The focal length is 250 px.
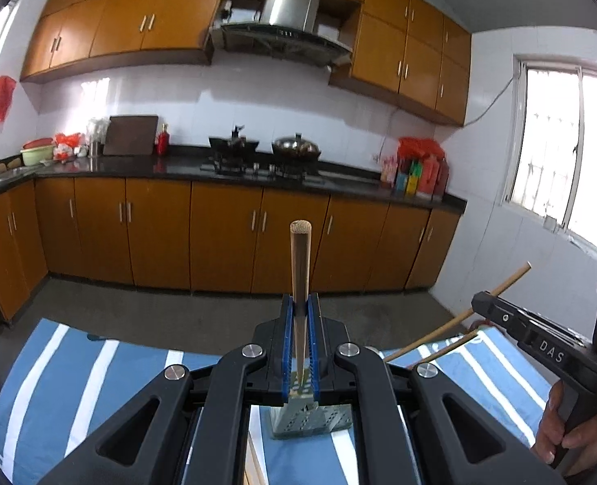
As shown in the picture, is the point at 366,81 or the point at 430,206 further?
the point at 430,206

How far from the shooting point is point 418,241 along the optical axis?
5.573 feet

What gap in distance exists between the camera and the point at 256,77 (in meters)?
1.490

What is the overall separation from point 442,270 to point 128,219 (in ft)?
7.573

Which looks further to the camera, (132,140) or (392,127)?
(392,127)

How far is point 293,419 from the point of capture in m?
0.256

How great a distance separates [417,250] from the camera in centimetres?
173.7

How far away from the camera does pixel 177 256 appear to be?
1320 mm

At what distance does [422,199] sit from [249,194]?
1.282 meters

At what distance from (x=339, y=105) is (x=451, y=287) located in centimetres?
171.4

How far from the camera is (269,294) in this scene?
1.616 metres

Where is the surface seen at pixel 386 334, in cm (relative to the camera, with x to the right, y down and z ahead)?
(55.6, 58.6, 145.3)

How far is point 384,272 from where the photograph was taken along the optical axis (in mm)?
1743

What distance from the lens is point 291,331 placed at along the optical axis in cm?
9.8

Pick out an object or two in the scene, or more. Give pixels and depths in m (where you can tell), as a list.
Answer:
- wooden chopstick [300,267]
- pale green perforated utensil holder [309,419]: 0.265 m

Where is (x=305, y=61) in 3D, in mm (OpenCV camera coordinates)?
(50, -1302, 1472)

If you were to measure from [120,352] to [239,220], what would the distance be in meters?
1.043

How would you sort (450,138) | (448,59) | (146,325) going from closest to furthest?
1. (146,325)
2. (448,59)
3. (450,138)
